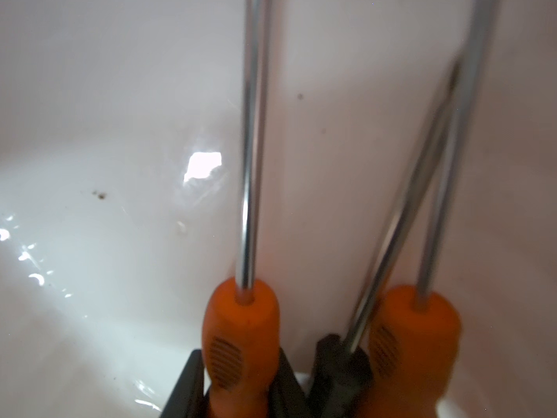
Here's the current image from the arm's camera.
<question>Looking at this photo, what's the depth of the storage box at pixel column 57, row 99? A rough figure will do. Write numbers in words.</question>
<answer>Six centimetres</answer>
<question>I'd like to know the distance between the surface at column 274, row 373 and the surface at column 34, row 123. A rough figure will do. Write numbers in words.</question>
<answer>Nine centimetres</answer>
<question>From where this photo was taken, how far away is the surface at column 274, row 373? A rough figure will do. Write numbers in words.</question>
<answer>Eight centimetres</answer>
<question>What's the camera's distance to the surface at column 61, row 224? A rough figure will do. Write numbers in words.</question>
<answer>Eight centimetres</answer>
<question>What's the z-distance of the surface at column 34, row 123 from the camera? A rough figure will do. Write numbers in words.</question>
<answer>Six centimetres</answer>
<question>how far between the surface at column 196, row 352 and the storage box at pixel column 57, row 99
A rough figure will do. Write numbers in words.</question>
<answer>Eight centimetres</answer>
